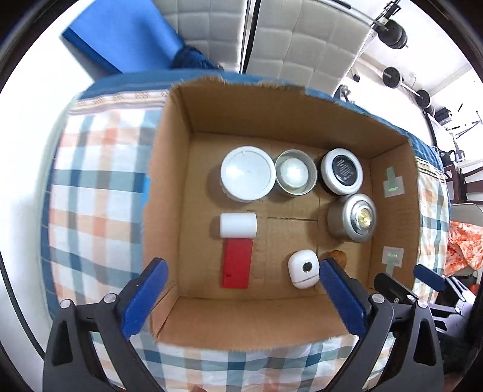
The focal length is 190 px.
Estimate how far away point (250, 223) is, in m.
0.22
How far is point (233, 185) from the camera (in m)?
0.21
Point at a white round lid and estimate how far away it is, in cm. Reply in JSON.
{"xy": [247, 173], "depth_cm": 21.6}
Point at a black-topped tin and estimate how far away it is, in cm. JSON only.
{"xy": [342, 175], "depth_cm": 24.5}
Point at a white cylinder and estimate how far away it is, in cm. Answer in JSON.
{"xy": [238, 221], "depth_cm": 22.1}
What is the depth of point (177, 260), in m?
0.23
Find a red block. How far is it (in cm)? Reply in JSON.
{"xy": [236, 263], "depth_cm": 23.1}
